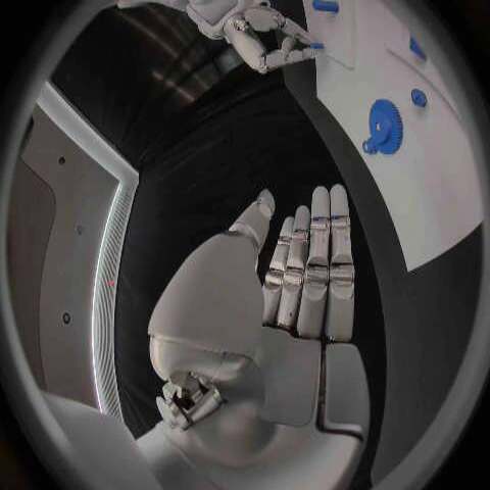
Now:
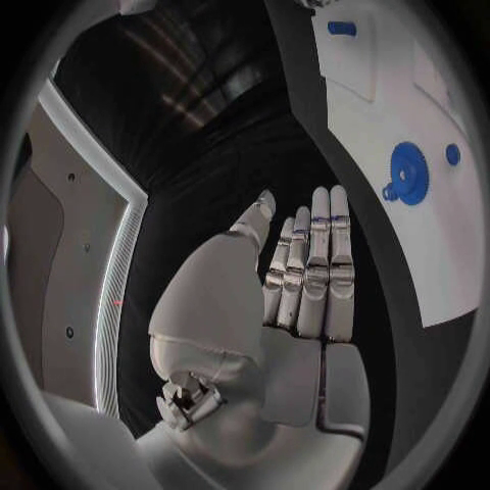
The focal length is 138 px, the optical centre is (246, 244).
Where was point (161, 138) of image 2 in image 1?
[152, 114]
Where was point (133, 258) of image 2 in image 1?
[126, 238]
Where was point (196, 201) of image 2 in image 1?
[188, 175]
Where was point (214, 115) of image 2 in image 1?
[206, 90]
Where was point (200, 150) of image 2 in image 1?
[192, 125]
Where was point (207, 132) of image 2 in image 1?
[198, 106]
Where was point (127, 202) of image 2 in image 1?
[118, 181]
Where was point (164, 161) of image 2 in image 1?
[155, 138]
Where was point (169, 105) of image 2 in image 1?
[160, 81]
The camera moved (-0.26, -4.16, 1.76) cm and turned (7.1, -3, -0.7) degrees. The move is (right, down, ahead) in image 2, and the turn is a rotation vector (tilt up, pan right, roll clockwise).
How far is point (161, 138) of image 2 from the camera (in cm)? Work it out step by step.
In image 1: (152, 114)
Lens distortion: too large to triangulate
Estimated depth ≈ 101.1 cm
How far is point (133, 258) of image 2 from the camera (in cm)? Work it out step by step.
In image 1: (126, 238)
Lens distortion: too large to triangulate
Estimated depth ≈ 121.3 cm
